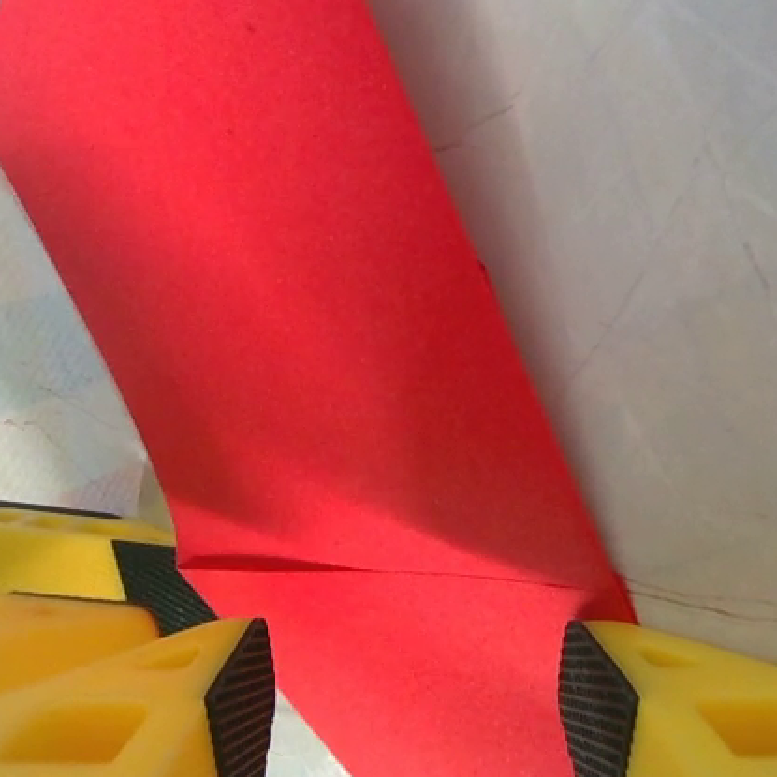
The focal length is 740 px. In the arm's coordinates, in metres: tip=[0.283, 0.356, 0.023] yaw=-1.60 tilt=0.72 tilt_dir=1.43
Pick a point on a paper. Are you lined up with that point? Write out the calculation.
Paper: at (304, 356)
Where the gripper would land if lowered straight down: (468, 614)
Gap right in the picture ≈ -0.027 m
Gap up in the picture ≈ 0.031 m
Picture right, in the arm's axes = (cos(yaw), sin(yaw)) = (cos(-1.60), sin(-1.60)) = (-0.029, -1.000)
Picture up, in the arm's axes = (-sin(yaw), cos(yaw)) = (1.000, -0.029)
Move = gap right * picture right + gap up * picture up = -0.027 * (-0.029, -1.000) + 0.031 * (1.000, -0.029) = (0.032, 0.026) m
Goal = tip + move = (0.283, 0.356) + (0.032, 0.026) = (0.315, 0.382) m
Distance to move = sqrt(0.032^2 + 0.026^2) = 0.041 m
Lined up (within 0.02 m)? 0.041 >= 0.02, so no
